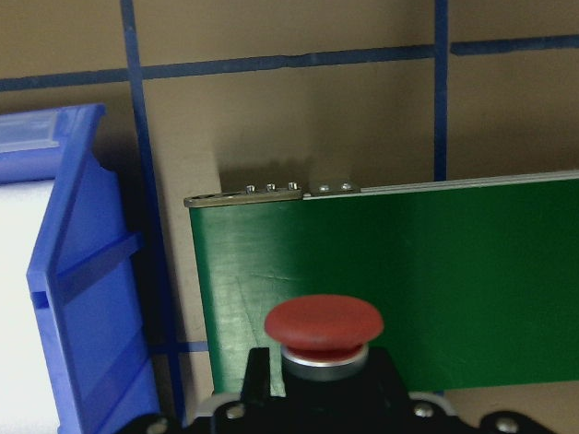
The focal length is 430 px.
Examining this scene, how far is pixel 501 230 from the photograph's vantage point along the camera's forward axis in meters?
0.288

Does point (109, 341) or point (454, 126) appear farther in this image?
point (454, 126)

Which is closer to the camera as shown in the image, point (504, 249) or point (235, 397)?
point (235, 397)

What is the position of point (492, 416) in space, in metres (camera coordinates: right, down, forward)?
(0.052, 0.051, 0.108)

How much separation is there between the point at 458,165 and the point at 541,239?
8.8 cm

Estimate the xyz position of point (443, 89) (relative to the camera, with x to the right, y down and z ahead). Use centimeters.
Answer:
(12.0, -10.0, 33.5)

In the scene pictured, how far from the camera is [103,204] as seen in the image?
1.054ft

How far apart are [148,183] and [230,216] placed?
107 mm

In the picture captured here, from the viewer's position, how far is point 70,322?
258 mm

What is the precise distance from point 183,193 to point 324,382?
256 mm

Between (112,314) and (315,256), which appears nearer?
(315,256)

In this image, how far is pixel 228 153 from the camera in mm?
352

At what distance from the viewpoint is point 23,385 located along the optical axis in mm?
366

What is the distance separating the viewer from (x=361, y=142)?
34.6 cm

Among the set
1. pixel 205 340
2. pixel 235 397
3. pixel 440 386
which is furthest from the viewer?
pixel 205 340

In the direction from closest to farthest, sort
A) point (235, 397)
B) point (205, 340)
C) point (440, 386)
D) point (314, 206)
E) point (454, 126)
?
point (235, 397)
point (314, 206)
point (440, 386)
point (454, 126)
point (205, 340)

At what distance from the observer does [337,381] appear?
136 mm

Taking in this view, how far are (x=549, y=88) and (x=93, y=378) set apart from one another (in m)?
0.395

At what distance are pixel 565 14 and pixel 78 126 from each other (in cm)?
36.5

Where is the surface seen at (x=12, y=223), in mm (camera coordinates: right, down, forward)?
(-219, 5, 337)

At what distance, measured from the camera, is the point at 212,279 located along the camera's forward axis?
0.301 meters

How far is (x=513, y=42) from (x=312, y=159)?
0.581ft

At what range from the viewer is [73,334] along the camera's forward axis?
261 mm
